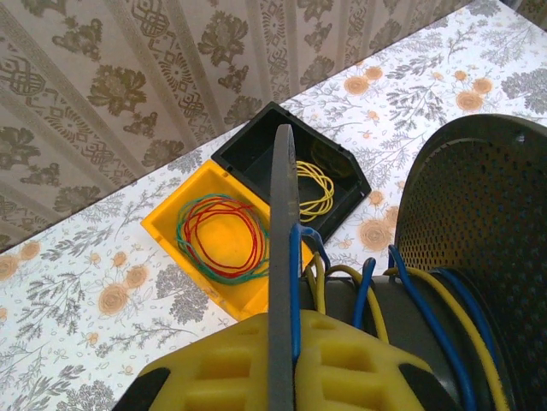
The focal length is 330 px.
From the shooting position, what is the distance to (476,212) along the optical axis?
111 mm

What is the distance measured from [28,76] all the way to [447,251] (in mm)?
399

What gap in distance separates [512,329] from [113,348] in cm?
45.5

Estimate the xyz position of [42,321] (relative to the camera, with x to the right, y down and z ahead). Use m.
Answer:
(-0.317, 0.156, 0.445)

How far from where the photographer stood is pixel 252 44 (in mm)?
439

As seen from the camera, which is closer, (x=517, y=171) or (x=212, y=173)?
(x=517, y=171)

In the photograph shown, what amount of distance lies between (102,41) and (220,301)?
0.298 meters

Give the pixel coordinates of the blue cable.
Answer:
[295,291]

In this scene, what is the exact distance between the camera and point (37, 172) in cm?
42.0

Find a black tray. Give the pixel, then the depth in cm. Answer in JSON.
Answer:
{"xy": [255, 150], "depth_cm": 50.0}

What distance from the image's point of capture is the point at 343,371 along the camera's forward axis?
0.062 meters

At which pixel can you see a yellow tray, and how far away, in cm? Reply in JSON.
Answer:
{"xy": [213, 235], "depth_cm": 47.1}

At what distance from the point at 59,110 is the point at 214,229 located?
0.235m

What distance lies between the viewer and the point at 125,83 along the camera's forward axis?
388mm

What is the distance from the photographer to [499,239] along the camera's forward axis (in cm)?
10.2

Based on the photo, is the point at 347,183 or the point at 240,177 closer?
the point at 240,177

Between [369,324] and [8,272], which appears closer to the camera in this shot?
[369,324]

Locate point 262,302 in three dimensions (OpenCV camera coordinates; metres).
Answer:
(-0.016, 0.114, 0.395)

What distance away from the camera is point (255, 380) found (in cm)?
6.0

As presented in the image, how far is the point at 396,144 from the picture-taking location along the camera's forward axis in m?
0.513
